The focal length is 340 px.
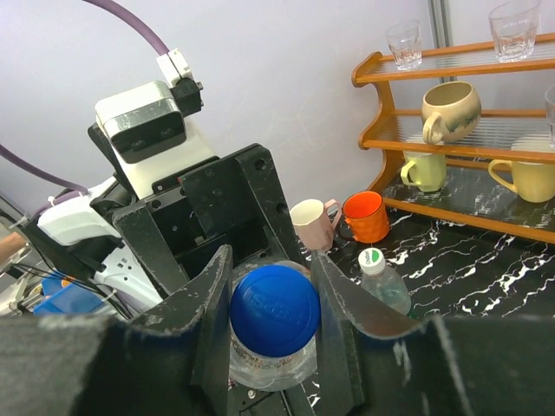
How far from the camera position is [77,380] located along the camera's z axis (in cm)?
3.0

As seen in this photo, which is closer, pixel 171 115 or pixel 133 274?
pixel 171 115

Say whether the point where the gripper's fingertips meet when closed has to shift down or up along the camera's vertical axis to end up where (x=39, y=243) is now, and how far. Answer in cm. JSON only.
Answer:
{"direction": "down", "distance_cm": 2.6}

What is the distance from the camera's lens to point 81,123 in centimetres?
66.1

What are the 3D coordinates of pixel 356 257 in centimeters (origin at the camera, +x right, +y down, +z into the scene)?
(16.7, 10.1, 74.6)

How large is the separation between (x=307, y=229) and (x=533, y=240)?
0.419 meters

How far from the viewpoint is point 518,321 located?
1.35 inches

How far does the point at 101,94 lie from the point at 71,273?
0.349 m

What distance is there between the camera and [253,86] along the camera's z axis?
73.2 centimetres

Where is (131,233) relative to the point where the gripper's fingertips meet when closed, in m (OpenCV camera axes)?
(-0.087, -0.006, 0.051)

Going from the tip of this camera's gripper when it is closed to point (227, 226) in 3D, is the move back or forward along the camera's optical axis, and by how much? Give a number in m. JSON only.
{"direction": "forward", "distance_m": 0.084}

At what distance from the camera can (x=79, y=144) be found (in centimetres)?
67.7

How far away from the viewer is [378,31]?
2.499 feet

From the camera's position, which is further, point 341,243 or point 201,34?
point 341,243

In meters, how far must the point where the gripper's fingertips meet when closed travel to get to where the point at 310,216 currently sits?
0.619

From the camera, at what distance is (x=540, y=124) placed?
1.960 feet

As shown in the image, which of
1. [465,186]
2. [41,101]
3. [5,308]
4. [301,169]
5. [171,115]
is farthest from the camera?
[5,308]

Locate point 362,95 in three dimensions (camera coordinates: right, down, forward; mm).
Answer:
(197, -282, 823)

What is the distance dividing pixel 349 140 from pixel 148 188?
0.723m

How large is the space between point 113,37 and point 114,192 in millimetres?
421

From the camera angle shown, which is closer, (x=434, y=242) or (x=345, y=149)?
(x=434, y=242)

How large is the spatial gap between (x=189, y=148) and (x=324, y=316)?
0.173 m

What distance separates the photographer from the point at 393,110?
31.87 inches

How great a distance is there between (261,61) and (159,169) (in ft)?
1.888

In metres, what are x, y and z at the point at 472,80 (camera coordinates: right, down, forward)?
(0.446, -0.307, 0.783)

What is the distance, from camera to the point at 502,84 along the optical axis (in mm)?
729

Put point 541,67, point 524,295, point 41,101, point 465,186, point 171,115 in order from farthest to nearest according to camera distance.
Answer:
point 465,186, point 41,101, point 524,295, point 541,67, point 171,115
